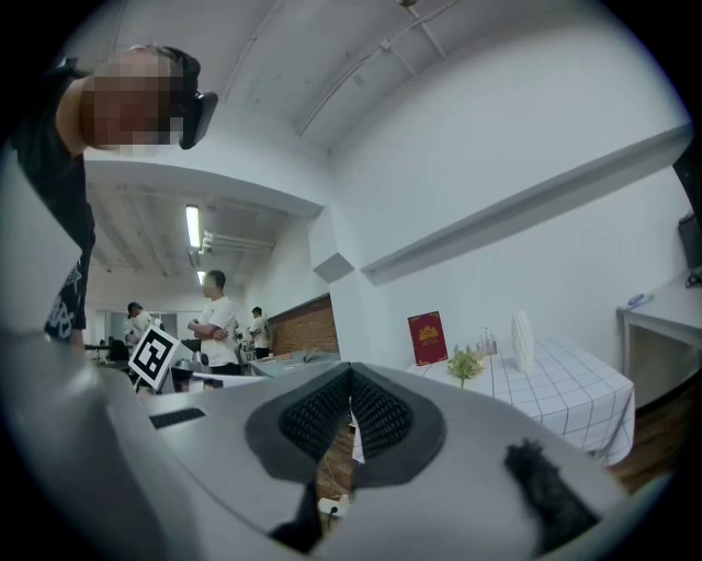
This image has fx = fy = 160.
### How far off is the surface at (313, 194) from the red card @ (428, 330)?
~147 centimeters

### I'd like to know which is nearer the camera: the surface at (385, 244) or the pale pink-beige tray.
not in this picture

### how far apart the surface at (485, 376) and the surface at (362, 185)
~156 centimeters

